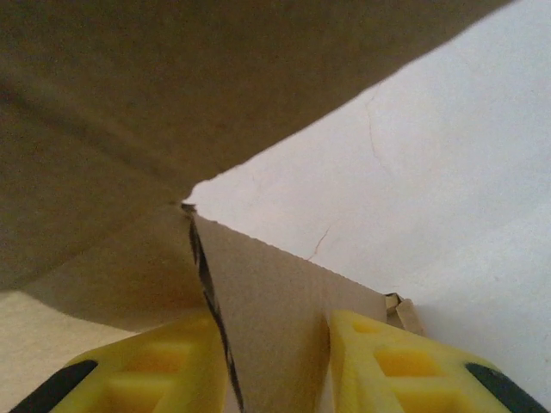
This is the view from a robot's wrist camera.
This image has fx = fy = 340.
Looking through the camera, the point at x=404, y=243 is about 0.238 meters away.
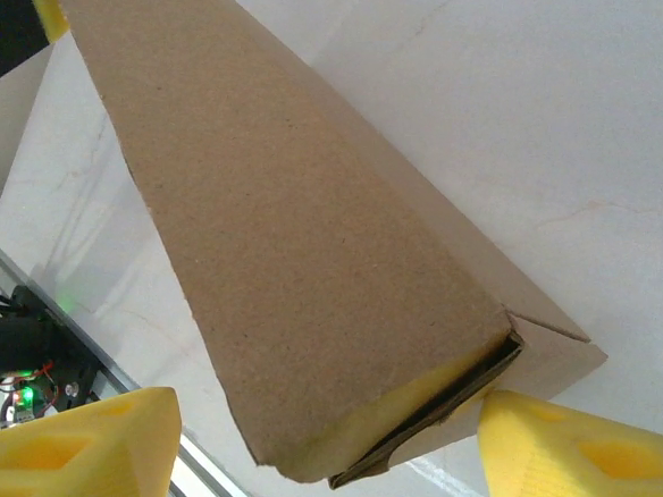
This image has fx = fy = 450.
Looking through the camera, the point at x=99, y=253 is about 0.469 meters away.
